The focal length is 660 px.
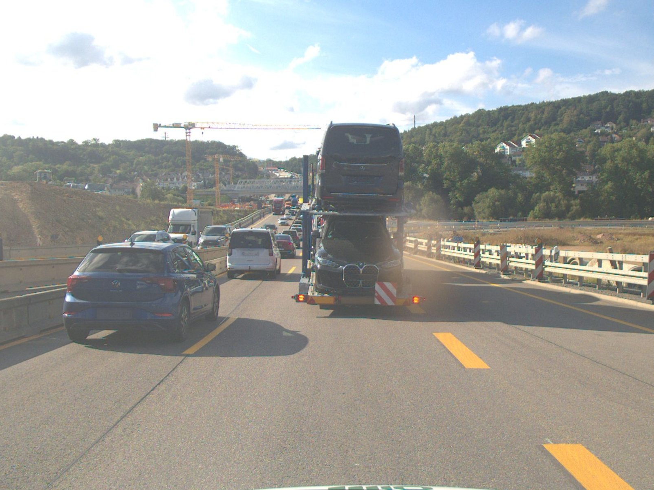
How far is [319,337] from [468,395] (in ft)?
13.6

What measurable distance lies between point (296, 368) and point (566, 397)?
3122mm

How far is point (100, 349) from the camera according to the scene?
9099mm

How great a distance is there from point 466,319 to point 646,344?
3522 millimetres

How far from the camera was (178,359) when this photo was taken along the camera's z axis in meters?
8.62

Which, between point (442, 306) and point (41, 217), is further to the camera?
point (41, 217)

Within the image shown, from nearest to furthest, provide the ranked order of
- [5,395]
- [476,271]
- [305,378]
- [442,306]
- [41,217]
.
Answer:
[5,395], [305,378], [442,306], [476,271], [41,217]

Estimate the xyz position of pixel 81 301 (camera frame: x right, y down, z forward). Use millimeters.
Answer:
(-3343, 730, 9119)

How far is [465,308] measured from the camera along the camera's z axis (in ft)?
47.8

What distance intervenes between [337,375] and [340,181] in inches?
263

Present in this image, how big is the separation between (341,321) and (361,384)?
17.6 feet

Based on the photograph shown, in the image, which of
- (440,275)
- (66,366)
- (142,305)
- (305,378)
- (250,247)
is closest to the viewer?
(305,378)

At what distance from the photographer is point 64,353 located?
9.06m

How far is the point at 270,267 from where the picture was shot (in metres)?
24.0

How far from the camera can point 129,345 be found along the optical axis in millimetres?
9579

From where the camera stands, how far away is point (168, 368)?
798 centimetres

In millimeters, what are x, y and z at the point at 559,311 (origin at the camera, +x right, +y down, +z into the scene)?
(4985, 1363, 14018)

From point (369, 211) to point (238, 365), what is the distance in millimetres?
6663

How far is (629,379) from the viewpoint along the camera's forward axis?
7.24 m

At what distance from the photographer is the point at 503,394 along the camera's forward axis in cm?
661

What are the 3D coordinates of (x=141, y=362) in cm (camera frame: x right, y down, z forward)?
(-234, 142, 841)

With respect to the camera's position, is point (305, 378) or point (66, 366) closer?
point (305, 378)

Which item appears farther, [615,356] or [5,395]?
[615,356]
